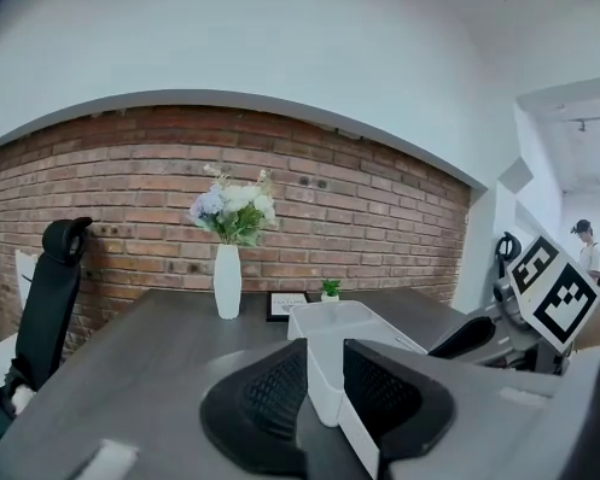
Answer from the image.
### For this image, determine the depth of the box at column 343, row 322. Answer in inches.
14 inches.

### From where the camera stands, is pixel column 418, row 265 or pixel column 440, row 145 closer?
Pixel column 440, row 145.

### Please give distance of the box at column 343, row 322 from pixel column 418, row 265. Answer in inches.
29 inches.

### Compared with pixel column 398, row 189, is pixel column 191, row 250 closer to the camera?
Yes.

### is pixel column 388, row 170 further away than 15 inches from cam
Yes.

### Tell me the distance from the viewpoint to pixel column 461, row 130. Answer in inches.
26 inches.

### Distance between pixel column 388, row 170 and pixel column 191, row 250 please
Answer in inches.
34 inches.

### Where along the depth axis is pixel column 248, row 148, counting from the camera, in inches?
24 inches.

